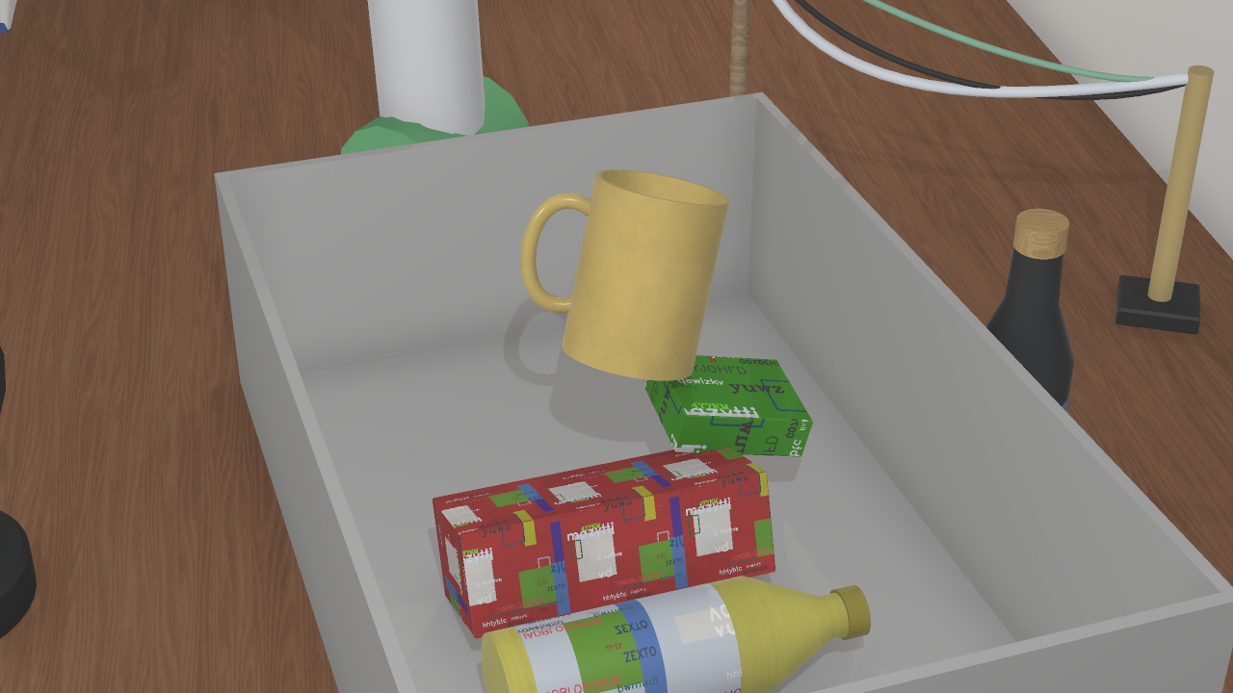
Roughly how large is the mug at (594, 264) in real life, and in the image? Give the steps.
Physical span ≈ 11.9 cm
Edges: (521, 249), (709, 290)
Span in pixels = √((709 − 521)² + (290 − 249)²) = 192 px
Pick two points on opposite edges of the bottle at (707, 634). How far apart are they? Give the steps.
Physical span ≈ 22.5 cm
Edges: (484, 634), (867, 634)
Span in pixels = 867 − 484 = 383 px
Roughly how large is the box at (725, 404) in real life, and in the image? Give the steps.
Physical span ≈ 9.7 cm
Edges: (652, 402), (805, 408)
Span in pixels = √((805 − 652)² + (408 − 402)²) = 153 px
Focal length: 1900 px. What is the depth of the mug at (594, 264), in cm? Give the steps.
Depth = focal length × physical span / span in pixels = 1900 × 11.9 / 192 = 117.8 cm
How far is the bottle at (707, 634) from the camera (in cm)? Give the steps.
Depth = focal length × physical span / span in pixels = 1900 × 22.5 / 383 = 111.6 cm
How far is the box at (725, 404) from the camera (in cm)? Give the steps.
Depth = focal length × physical span / span in pixels = 1900 × 9.7 / 153 = 120.5 cm
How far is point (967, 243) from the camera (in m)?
1.547
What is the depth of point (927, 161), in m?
1.670
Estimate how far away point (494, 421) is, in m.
1.329
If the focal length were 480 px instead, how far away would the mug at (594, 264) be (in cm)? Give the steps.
Depth = focal length × physical span / span in pixels = 480 × 11.9 / 192 = 29.8 cm
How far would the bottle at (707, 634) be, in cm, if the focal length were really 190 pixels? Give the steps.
Depth = focal length × physical span / span in pixels = 190 × 22.5 / 383 = 11.2 cm
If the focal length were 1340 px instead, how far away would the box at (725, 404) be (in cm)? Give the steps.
Depth = focal length × physical span / span in pixels = 1340 × 9.7 / 153 = 85.0 cm
